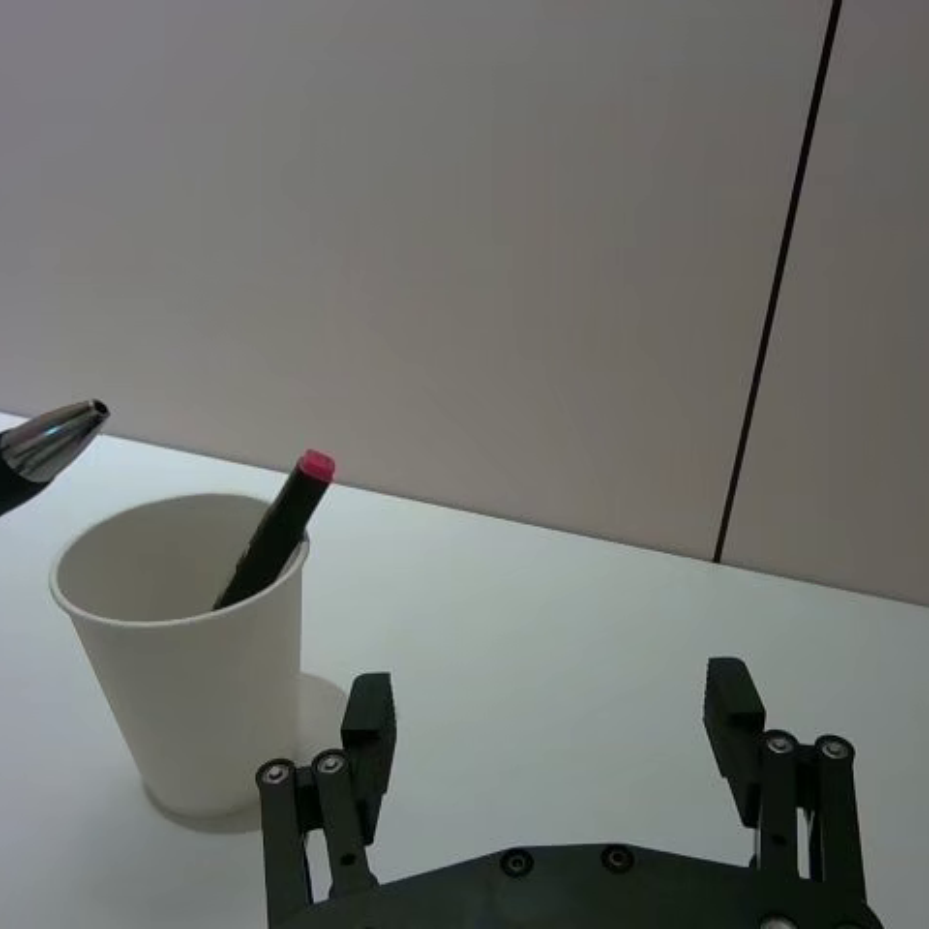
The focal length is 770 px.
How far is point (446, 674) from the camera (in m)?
0.397
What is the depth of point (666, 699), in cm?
39.3
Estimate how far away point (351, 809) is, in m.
0.144
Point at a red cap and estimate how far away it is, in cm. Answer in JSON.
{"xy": [316, 467], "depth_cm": 28.2}
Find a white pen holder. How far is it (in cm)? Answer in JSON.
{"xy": [179, 649], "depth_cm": 25.5}
